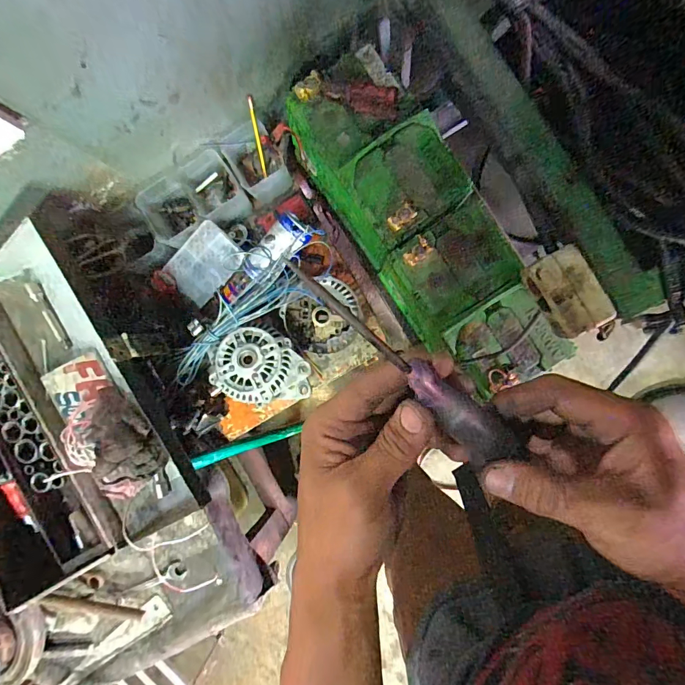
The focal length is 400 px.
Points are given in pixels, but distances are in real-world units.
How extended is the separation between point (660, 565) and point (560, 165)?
1.411 feet

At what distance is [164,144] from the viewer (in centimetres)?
67.3

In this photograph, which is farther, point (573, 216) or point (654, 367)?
point (654, 367)

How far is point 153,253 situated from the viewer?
2.421ft

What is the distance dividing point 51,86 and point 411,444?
23.21 inches

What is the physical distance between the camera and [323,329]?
2.448 feet

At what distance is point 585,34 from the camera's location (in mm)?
445

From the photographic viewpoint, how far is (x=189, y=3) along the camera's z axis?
1.603 feet

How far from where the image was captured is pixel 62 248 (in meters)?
0.60

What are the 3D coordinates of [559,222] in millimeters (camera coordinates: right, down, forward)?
(257, -142, 476)

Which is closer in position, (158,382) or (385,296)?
(158,382)

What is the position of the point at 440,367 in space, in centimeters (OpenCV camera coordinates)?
(5.0, 1.3, 20.7)

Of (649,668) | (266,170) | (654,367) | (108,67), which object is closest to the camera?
(649,668)

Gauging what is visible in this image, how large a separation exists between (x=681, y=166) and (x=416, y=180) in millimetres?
338

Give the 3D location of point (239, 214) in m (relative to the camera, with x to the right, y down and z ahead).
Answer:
(-0.199, -0.246, 0.776)

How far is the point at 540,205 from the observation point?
482 mm

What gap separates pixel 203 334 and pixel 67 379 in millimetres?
227

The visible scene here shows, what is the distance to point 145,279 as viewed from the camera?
2.465 feet

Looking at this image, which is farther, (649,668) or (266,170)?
(266,170)

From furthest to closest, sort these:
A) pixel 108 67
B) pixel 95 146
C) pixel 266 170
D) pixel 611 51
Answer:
pixel 266 170
pixel 95 146
pixel 108 67
pixel 611 51

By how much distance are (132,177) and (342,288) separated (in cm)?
41.2

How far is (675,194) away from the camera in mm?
429

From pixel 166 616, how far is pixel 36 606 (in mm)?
241
